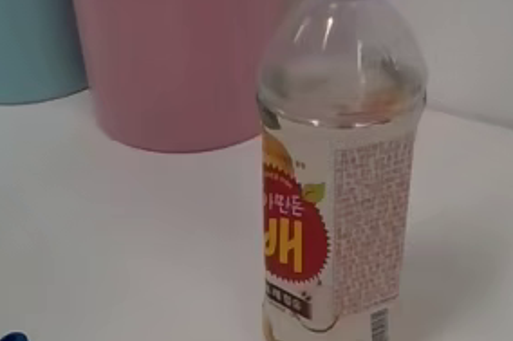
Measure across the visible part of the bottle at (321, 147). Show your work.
Physical size ≈ 5.8 cm
Endpoints: (264, 147), (412, 147)
Size in the image = 412 - 264 = 148 px
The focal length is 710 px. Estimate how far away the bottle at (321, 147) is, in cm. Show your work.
Distance from the camera = focal length × physical size / size in the image = 710 × 5.8 / 148 = 27.8 cm
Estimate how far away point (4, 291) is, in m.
0.388
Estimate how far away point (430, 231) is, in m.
0.433
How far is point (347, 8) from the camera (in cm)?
25.7
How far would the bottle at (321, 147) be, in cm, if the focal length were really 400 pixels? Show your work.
Distance from the camera = focal length × physical size / size in the image = 400 × 5.8 / 148 = 15.7 cm
